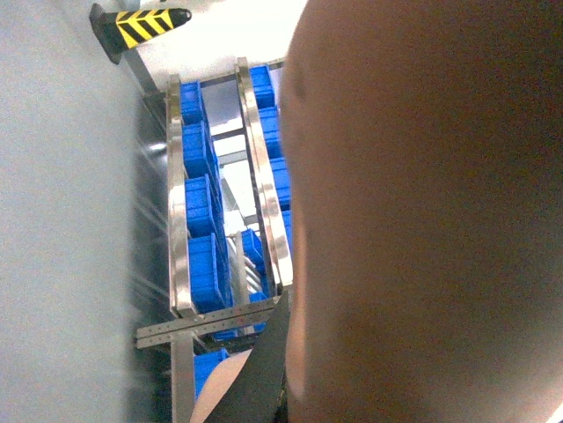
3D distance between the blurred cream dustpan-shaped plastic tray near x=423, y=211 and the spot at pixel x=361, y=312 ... 2 centimetres.
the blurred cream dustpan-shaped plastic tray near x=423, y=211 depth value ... 5 centimetres.
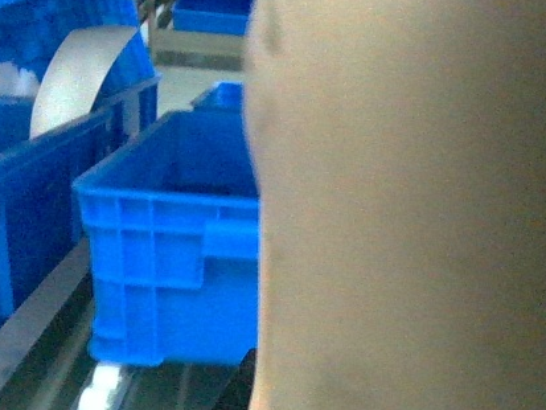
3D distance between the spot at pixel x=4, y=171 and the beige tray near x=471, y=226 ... 49 centimetres.
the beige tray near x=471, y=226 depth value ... 5 centimetres.
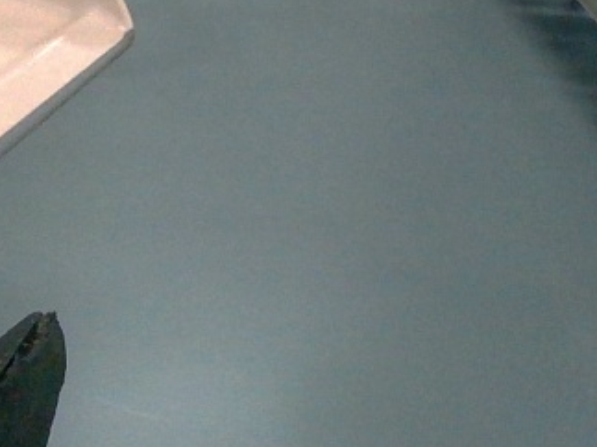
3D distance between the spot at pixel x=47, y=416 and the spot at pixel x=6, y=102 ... 18 centimetres.
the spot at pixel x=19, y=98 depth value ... 26 centimetres.
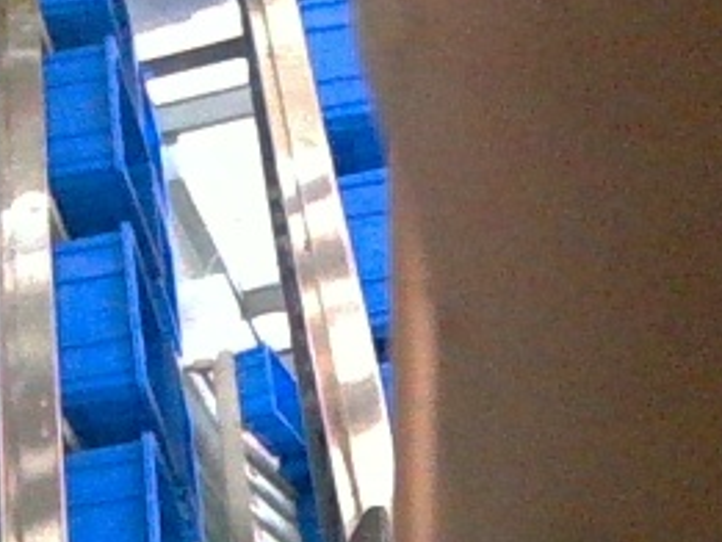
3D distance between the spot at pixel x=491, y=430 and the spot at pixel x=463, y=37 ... 2 centimetres.
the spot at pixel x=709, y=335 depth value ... 5 centimetres.
